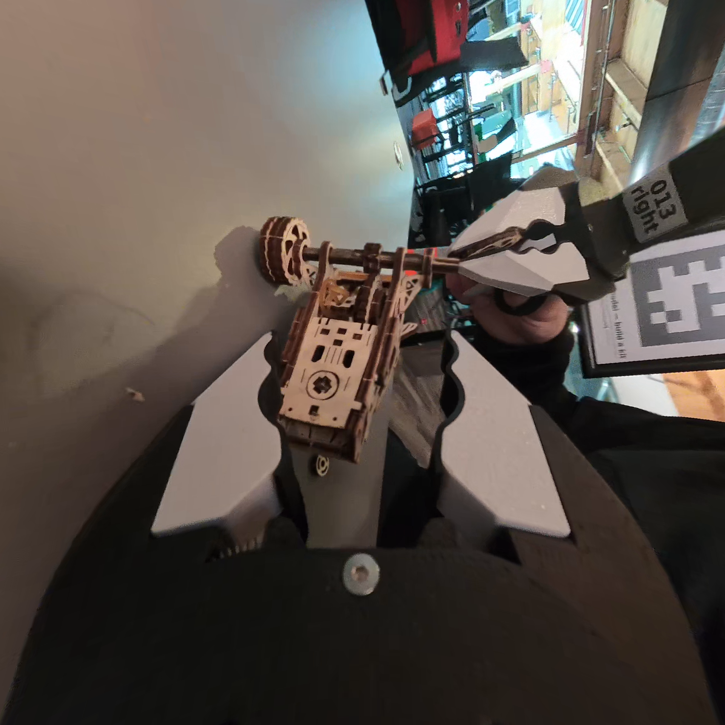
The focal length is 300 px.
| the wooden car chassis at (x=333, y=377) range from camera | 12.6 cm |
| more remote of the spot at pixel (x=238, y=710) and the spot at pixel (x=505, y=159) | The spot at pixel (x=505, y=159) |
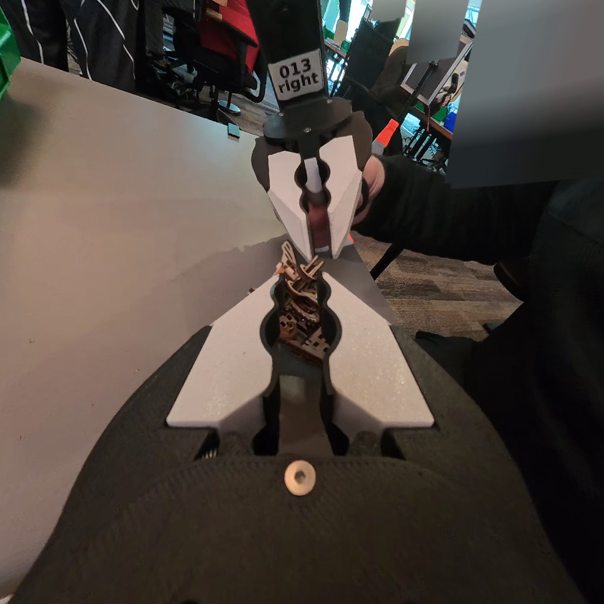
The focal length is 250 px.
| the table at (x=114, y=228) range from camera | 21.0 cm |
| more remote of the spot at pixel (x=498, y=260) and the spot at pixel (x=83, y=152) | The spot at pixel (x=498, y=260) |
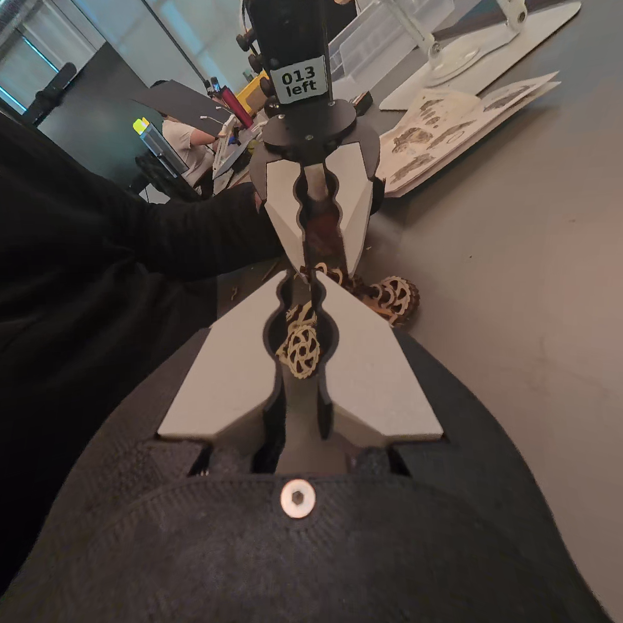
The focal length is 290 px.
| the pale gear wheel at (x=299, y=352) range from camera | 17.1 cm |
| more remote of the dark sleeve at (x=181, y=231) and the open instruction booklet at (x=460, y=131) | The dark sleeve |
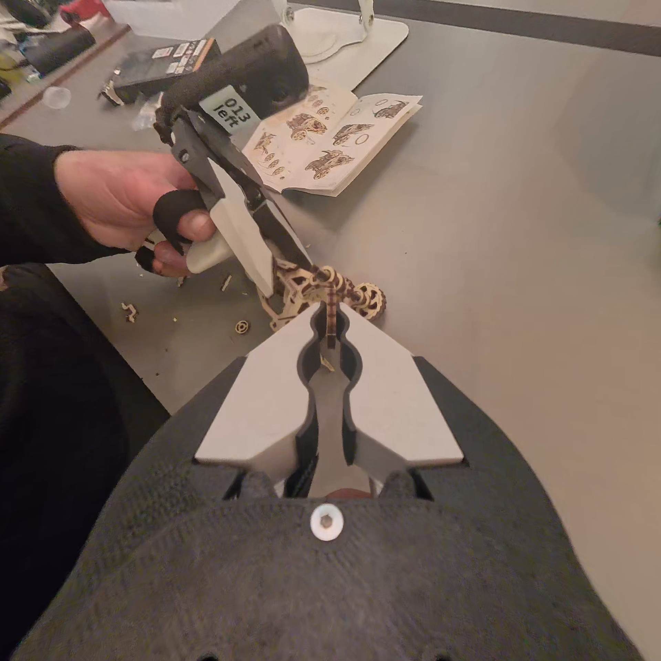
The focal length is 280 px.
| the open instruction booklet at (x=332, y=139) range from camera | 31.1 cm |
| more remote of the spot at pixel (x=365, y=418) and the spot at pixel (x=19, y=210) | The spot at pixel (x=19, y=210) |
